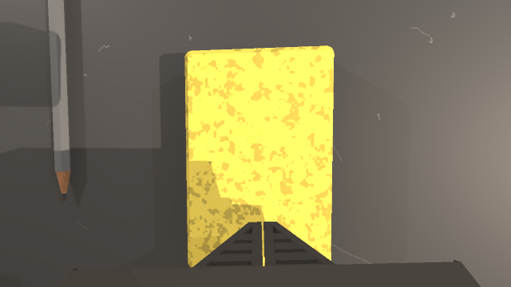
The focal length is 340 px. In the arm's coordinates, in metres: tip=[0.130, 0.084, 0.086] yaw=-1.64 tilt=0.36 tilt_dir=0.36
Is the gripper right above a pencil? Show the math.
Pencil: pixel (60, 92)
Going straight down, the gripper lands at: (271, 210)
Error right in the picture ≈ -0.109 m
Error up in the picture ≈ 0.055 m
Picture right, in the arm's axes = (cos(yaw), sin(yaw)) = (cos(-1.64), sin(-1.64)) = (-0.069, -0.998)
Picture up, in the arm's axes = (-sin(yaw), cos(yaw)) = (0.998, -0.069)
Move = error right × picture right + error up × picture up = -0.109 × (-0.069, -0.998) + 0.055 × (0.998, -0.069) = (0.062, 0.105) m
Target = tip + move = (0.130, 0.084) + (0.062, 0.105) = (0.192, 0.189) m
Length of the move = √(0.062² + 0.105²) = 0.122 m
Lined up (within 0.02 m)? 0.122 ≥ 0.02, so no
